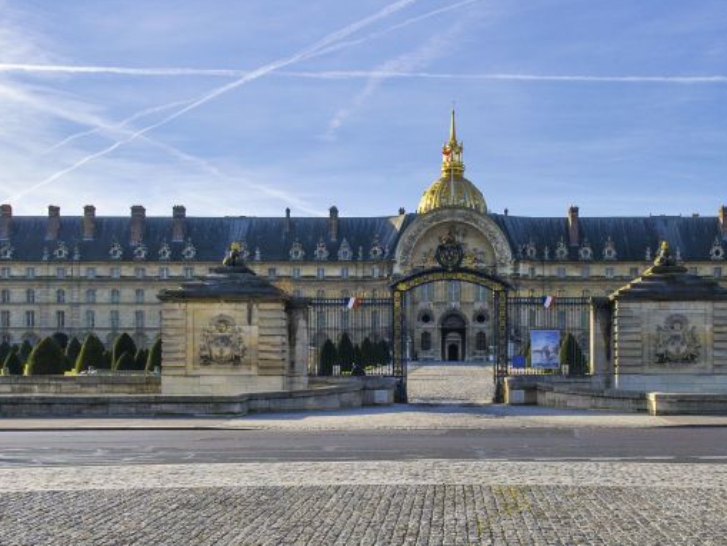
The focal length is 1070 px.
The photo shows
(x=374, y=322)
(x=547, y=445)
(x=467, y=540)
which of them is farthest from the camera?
(x=374, y=322)

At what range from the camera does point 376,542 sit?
26.0ft

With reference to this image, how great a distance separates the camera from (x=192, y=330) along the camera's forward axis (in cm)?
2478

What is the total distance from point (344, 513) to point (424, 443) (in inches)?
268

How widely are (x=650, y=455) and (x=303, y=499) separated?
5840mm

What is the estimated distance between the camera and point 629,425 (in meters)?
18.7

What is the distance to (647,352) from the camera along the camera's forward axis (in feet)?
79.3

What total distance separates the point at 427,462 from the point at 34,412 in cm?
1066

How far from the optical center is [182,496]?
33.7 ft

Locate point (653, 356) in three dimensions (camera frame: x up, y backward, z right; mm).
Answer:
(-1930, -24162, 6671)

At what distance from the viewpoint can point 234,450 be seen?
15.0 m

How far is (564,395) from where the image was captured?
2391 cm

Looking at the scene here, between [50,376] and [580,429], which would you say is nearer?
[580,429]

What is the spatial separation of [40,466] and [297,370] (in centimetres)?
1396

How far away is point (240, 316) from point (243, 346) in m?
0.69

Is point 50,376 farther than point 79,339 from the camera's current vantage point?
No

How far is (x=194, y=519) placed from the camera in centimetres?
898

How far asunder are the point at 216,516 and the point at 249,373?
15585 millimetres

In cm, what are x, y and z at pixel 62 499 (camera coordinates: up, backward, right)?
(-210, -1013, -278)

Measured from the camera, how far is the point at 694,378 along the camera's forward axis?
24129 millimetres

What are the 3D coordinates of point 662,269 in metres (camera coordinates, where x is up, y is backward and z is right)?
(0.08, -24.62, 7.01)

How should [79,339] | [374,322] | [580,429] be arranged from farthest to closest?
1. [79,339]
2. [374,322]
3. [580,429]

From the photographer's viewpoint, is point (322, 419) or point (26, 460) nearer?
point (26, 460)
